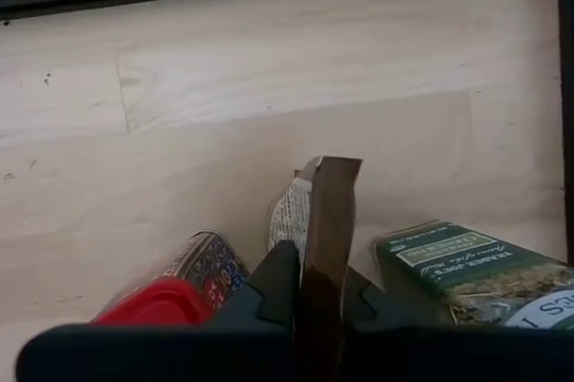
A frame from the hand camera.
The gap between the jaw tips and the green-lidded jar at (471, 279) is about 59 mm.
